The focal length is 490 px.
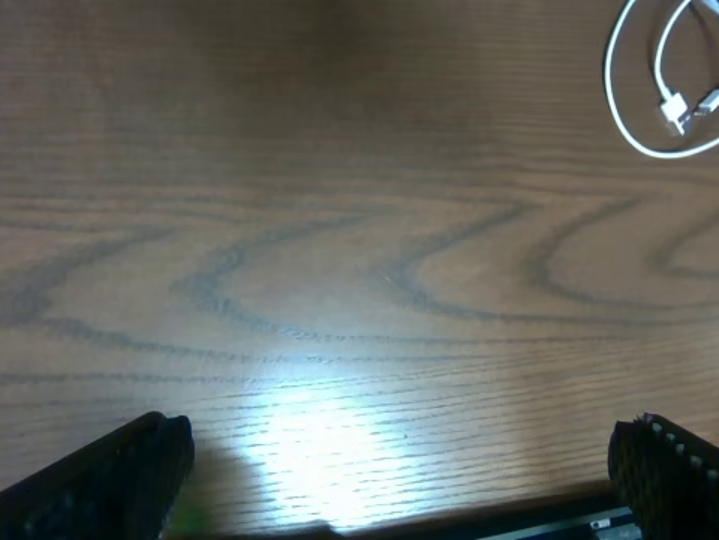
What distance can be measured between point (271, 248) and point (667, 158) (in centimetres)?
27.4

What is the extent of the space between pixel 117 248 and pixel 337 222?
0.398 feet

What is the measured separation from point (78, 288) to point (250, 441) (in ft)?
0.421

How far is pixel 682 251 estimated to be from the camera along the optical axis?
1.069 ft

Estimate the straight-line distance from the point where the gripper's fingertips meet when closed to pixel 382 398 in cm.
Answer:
21.6

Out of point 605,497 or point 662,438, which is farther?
point 605,497

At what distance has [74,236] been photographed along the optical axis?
27.5cm

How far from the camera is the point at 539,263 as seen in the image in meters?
0.312

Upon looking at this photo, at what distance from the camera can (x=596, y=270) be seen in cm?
31.8

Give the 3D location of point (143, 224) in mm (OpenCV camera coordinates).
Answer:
(-118, -25, 279)

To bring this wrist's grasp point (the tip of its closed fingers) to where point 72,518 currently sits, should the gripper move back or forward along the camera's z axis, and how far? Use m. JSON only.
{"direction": "back", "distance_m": 0.024}

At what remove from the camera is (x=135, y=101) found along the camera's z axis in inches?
10.78

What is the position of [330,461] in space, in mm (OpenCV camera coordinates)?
(-17, 118, 304)

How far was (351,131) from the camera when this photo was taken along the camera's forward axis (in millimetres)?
290

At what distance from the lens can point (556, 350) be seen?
31.9 cm

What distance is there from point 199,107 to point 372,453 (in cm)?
22.9

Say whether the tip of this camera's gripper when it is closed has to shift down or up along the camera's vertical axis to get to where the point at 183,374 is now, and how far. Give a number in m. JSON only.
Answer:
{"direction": "down", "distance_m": 0.026}

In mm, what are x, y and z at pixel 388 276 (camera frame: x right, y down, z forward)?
(19, 4, 300)

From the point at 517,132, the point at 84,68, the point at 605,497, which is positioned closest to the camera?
the point at 84,68

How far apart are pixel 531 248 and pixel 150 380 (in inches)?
9.59

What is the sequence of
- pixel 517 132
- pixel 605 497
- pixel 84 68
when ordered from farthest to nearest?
pixel 605 497 > pixel 517 132 > pixel 84 68

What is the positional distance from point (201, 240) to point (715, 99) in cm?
35.4

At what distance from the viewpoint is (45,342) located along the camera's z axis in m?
0.278

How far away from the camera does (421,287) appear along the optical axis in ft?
0.993

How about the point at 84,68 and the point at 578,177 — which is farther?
the point at 578,177

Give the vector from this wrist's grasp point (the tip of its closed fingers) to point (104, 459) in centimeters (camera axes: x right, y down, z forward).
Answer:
(-4.7, -0.5, -1.8)

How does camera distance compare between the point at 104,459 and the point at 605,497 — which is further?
the point at 605,497
